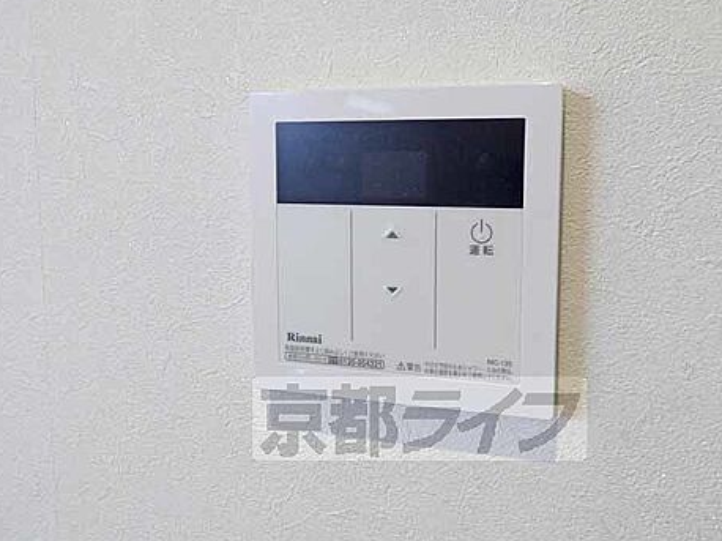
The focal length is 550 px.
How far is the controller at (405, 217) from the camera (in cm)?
21.6
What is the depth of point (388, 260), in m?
0.206
